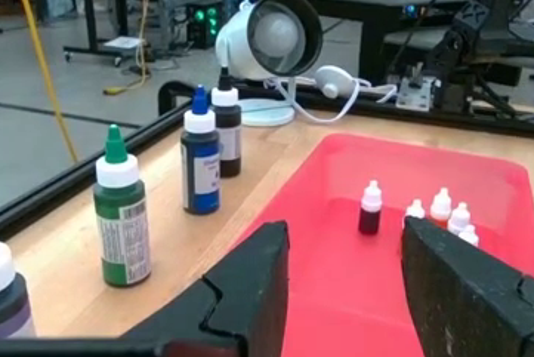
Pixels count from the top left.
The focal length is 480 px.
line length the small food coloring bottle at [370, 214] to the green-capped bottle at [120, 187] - 21.2 cm
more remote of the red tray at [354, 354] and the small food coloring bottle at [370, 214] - The small food coloring bottle
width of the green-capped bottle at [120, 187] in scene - 3.2 cm
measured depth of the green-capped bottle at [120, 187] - 31.9 cm
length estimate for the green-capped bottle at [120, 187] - 11.8 cm
